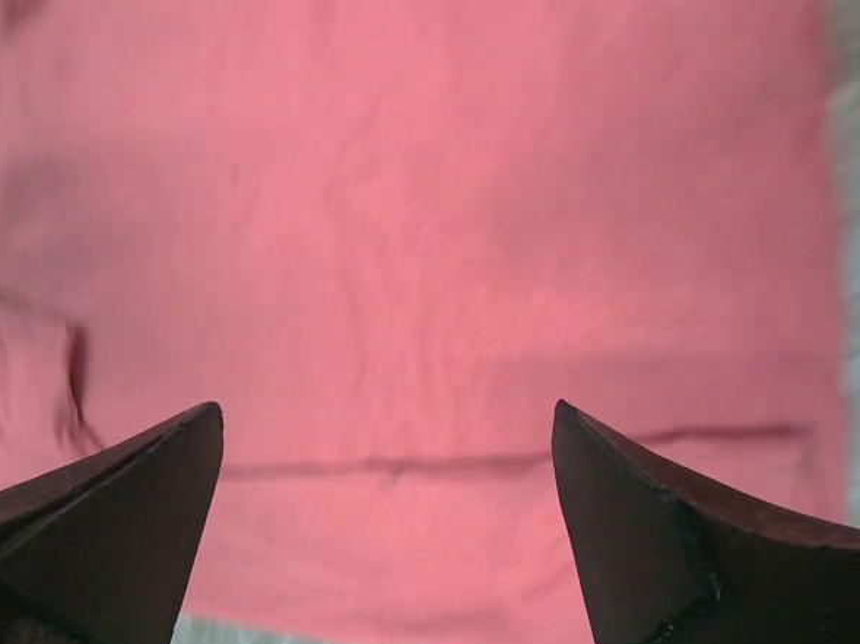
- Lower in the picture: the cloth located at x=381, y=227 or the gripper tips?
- In the picture, the gripper tips appear lower than the cloth located at x=381, y=227.
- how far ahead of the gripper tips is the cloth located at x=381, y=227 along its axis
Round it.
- About 0.14 m, forward only.
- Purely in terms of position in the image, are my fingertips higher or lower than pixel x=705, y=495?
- In the image, the fingertips appear higher than pixel x=705, y=495.
